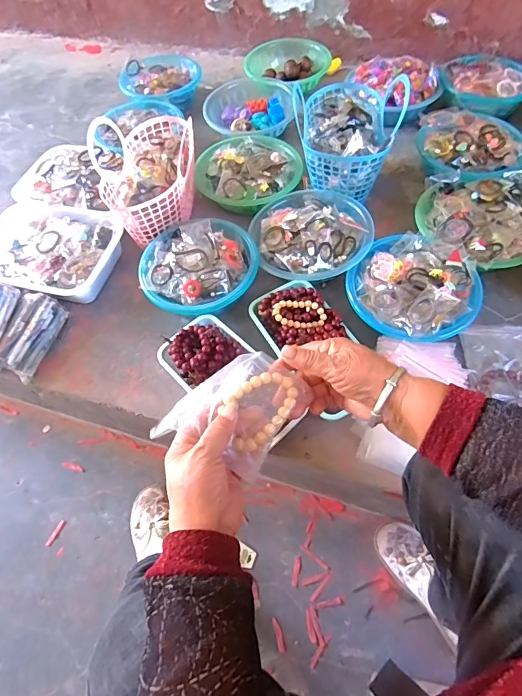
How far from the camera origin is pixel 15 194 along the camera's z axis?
0.933 m

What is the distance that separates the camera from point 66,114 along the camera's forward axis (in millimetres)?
1213

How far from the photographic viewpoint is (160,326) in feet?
2.619

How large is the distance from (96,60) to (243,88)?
630mm

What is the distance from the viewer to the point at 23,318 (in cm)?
77.2

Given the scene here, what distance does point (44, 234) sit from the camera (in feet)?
2.815

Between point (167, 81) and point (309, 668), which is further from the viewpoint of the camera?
point (167, 81)

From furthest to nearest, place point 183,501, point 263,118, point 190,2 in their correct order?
point 190,2 → point 263,118 → point 183,501

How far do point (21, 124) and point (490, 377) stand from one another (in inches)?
53.75

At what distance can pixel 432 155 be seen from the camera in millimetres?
895

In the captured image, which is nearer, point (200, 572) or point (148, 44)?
point (200, 572)

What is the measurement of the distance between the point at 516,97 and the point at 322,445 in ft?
3.229

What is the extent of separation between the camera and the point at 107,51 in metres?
1.430

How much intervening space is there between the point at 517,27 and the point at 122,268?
3.908 feet

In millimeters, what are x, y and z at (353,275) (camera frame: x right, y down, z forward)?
(167, -130, 748)

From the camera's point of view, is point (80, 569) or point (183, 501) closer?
point (183, 501)

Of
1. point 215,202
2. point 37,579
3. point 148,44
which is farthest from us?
point 148,44

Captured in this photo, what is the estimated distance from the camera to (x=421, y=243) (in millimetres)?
762

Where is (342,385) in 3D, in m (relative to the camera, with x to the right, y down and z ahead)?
(0.076, 0.034, 0.384)

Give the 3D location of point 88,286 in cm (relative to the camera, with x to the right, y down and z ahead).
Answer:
(-34.3, -12.2, 82.3)

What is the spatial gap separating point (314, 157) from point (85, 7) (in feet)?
3.689

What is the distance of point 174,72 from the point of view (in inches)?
46.63

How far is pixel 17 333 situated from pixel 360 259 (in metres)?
0.647
